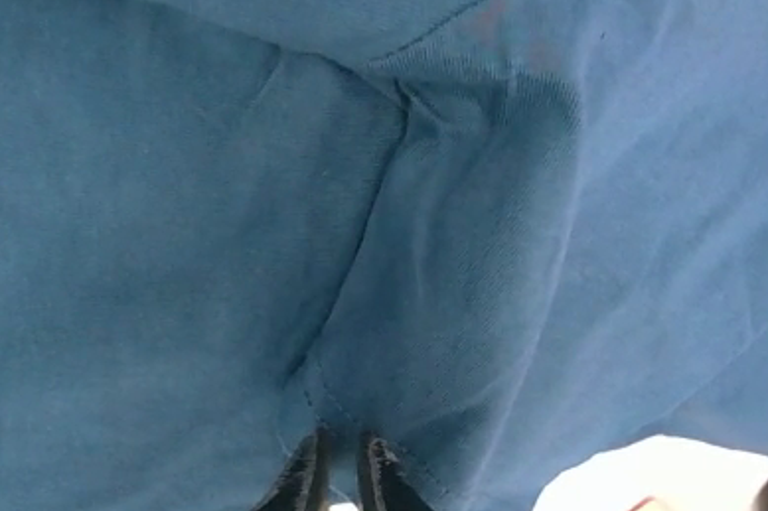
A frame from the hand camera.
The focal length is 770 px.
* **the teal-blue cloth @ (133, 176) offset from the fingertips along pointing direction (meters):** 0.023
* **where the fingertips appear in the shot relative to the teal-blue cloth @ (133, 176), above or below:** below
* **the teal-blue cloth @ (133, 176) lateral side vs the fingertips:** left
